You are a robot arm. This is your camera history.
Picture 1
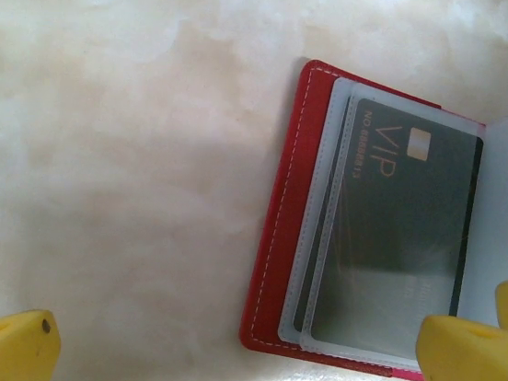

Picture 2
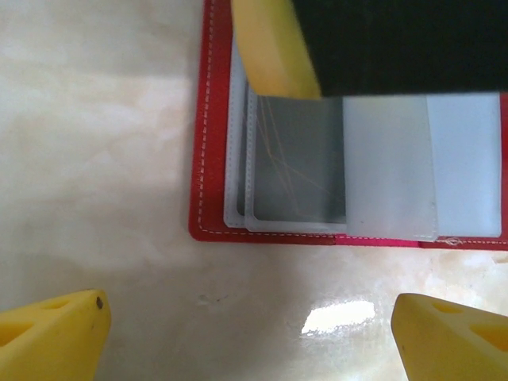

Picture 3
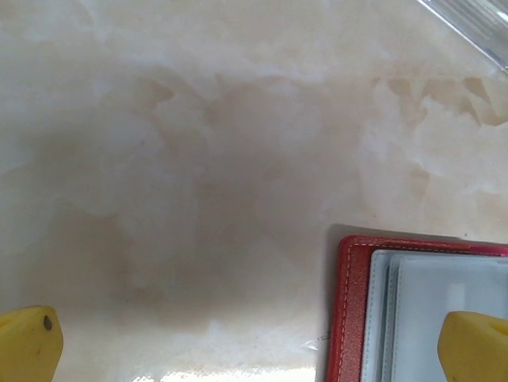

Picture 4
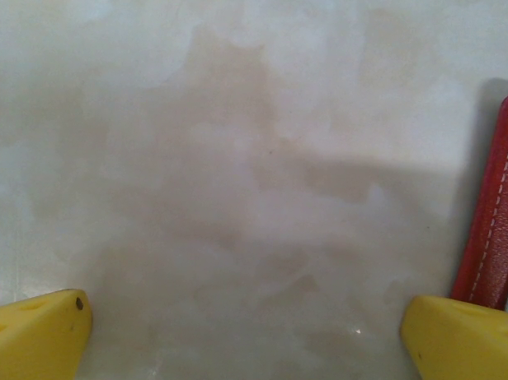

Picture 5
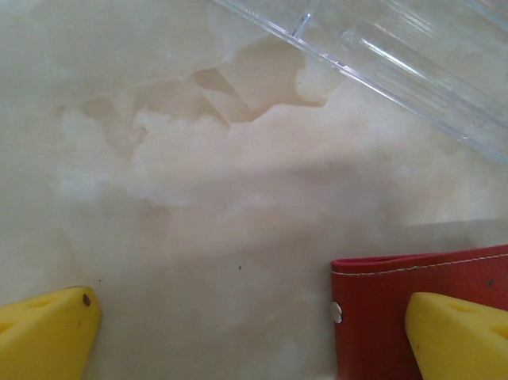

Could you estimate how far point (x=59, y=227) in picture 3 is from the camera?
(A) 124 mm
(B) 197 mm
A

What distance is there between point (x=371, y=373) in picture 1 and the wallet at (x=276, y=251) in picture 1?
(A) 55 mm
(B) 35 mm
A

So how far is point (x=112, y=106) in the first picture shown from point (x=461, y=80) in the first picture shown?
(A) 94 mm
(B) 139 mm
B

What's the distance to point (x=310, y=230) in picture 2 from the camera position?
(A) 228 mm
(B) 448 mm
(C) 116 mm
C

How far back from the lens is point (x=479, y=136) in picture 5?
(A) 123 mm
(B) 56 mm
A

